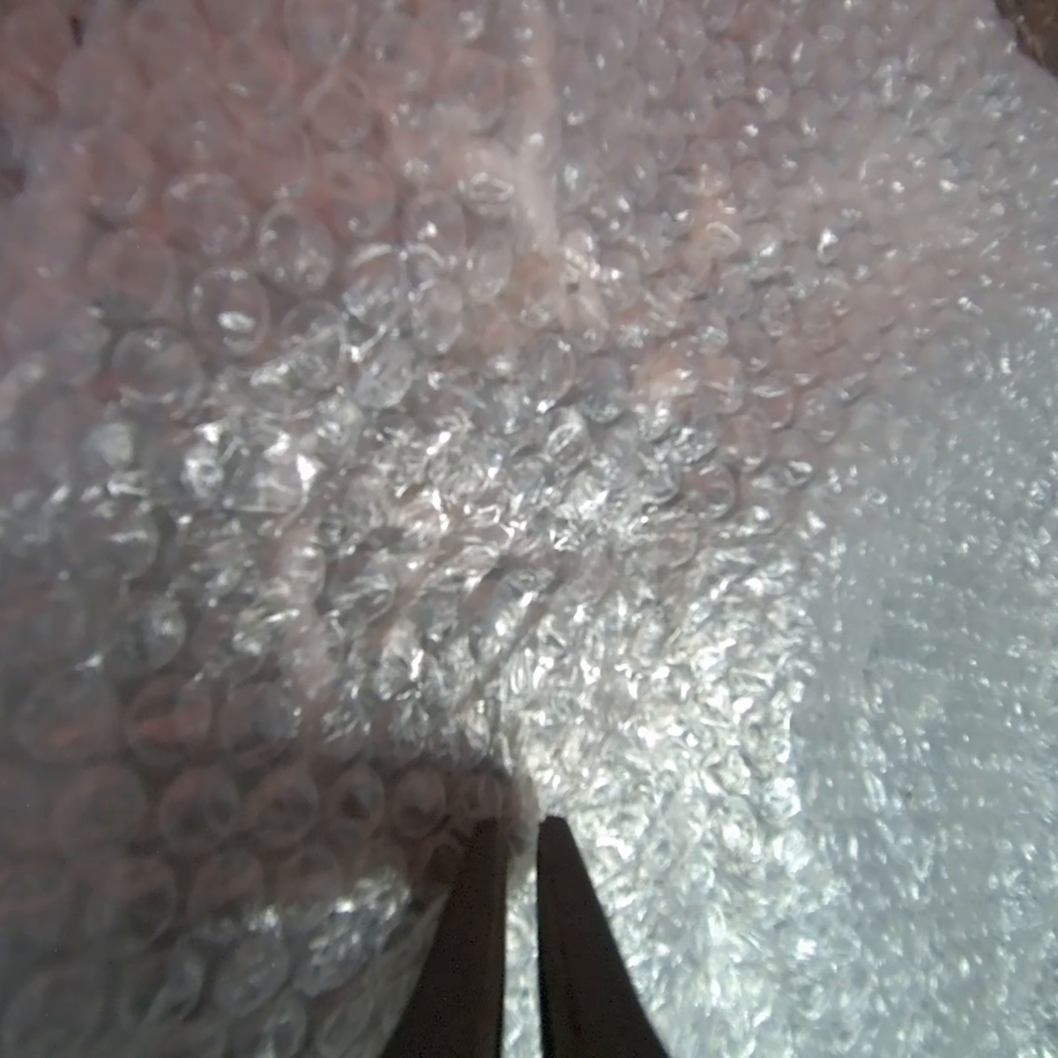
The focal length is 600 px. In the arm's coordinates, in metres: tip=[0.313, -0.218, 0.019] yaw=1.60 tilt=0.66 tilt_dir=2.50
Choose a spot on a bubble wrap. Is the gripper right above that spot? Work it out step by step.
Bubble wrap: at (364, 424)
Spot straight below the gripper: (509, 839)
Gap right in the image ~ -0.024 m
Gap up in the image ~ 0.063 m
Image right, in the arm's axes = (cos(yaw), sin(yaw)) = (cos(1.60), sin(1.60)) = (-0.029, 1.000)
Image up, in the arm's axes = (-sin(yaw), cos(yaw)) = (-1.000, -0.029)
Move = gap right * image right + gap up * image up = -0.024 * (-0.029, 1.000) + 0.063 * (-1.000, -0.029) = (-0.062, -0.026) m
New position = tip + move = (0.313, -0.218) + (-0.062, -0.026) = (0.251, -0.244) m
Distance to move = sqrt((-0.062)**2 + (-0.026)**2) = 0.067 m
Lined up (within 0.02 m)? 0.067 >= 0.02, so no
